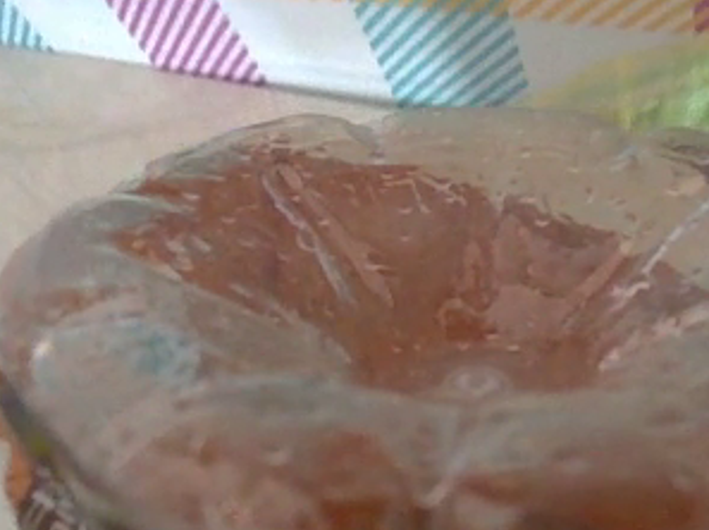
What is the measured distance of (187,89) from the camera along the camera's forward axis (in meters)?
0.616

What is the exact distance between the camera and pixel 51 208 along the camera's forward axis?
23.95 inches

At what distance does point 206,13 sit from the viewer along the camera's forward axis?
1.821 feet

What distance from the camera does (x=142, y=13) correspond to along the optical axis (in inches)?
23.03

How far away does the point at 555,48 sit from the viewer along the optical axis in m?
0.457

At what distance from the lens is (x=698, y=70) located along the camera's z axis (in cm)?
16.3

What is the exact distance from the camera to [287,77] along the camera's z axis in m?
0.582

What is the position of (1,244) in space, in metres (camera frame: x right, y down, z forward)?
(-0.219, -0.011, 0.610)

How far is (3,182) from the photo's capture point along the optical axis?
0.635 meters

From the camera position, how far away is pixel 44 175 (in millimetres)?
624
